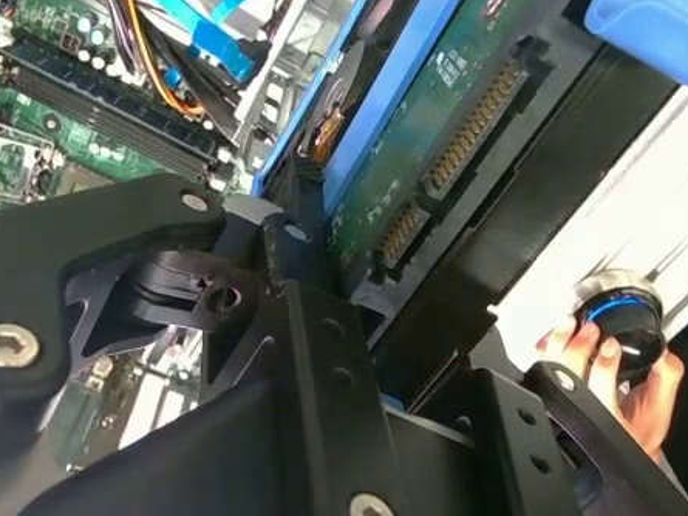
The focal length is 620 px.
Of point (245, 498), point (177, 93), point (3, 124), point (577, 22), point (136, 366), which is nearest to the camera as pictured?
point (245, 498)

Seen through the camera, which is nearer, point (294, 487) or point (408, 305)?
point (294, 487)

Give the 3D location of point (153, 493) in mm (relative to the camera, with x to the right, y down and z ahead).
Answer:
(-19, 24, 61)

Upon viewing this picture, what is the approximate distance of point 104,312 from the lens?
0.321ft

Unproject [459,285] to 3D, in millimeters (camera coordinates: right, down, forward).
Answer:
(20, 5, 109)

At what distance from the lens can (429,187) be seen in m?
0.105

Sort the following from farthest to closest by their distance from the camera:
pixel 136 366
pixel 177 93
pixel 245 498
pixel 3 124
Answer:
pixel 136 366
pixel 3 124
pixel 177 93
pixel 245 498

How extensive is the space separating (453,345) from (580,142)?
42 mm

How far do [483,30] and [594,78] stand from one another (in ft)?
0.074

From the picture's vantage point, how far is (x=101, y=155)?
1.290 feet

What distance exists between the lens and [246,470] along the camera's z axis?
0.226 feet

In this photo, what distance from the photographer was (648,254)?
18.26 inches

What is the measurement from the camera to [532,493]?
7.9 cm

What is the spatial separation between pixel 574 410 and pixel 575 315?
377mm

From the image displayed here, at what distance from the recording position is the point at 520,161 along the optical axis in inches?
3.83

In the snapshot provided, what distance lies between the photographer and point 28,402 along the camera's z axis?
0.199 feet

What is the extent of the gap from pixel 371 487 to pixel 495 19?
7.7cm

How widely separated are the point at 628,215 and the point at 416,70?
0.375 meters

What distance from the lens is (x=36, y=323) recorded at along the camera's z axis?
0.067m

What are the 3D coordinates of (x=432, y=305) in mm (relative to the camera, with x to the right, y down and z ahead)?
(16, 8, 111)

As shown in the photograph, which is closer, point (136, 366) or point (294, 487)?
point (294, 487)

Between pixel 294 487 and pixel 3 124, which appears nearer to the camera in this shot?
pixel 294 487

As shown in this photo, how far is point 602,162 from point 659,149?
37.1 cm
